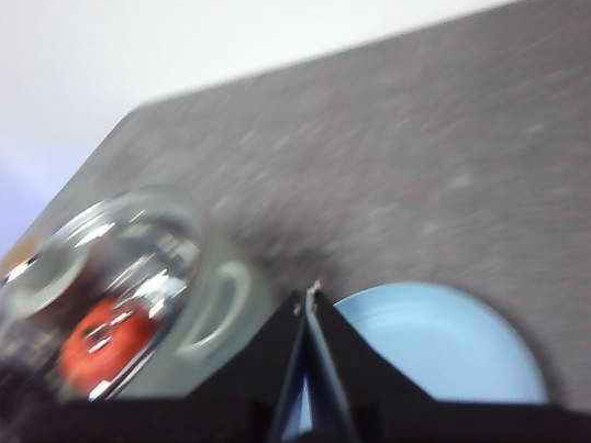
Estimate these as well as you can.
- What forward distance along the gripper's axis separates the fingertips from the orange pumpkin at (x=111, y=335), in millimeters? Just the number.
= 217
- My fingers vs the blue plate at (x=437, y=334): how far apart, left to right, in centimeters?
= right: 10.1
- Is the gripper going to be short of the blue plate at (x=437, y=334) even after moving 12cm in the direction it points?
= Yes.
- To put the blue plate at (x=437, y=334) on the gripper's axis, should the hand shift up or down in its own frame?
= down
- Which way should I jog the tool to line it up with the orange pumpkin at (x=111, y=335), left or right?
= left
